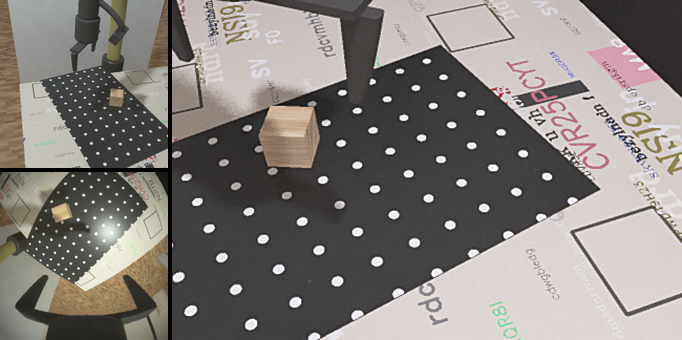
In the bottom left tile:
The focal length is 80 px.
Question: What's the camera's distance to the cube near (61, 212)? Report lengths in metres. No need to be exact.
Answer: I'd say 0.18 metres.

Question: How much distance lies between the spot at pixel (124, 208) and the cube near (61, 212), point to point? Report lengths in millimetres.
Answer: The distance is about 180 millimetres.

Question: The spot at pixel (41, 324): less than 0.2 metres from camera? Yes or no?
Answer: no

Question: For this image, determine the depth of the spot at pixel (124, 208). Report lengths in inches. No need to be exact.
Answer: It's roughly 8 inches from the lens.

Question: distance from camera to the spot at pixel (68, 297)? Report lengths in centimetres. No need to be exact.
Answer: Approximately 144 centimetres.

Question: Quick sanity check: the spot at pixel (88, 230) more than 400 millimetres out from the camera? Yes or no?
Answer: no

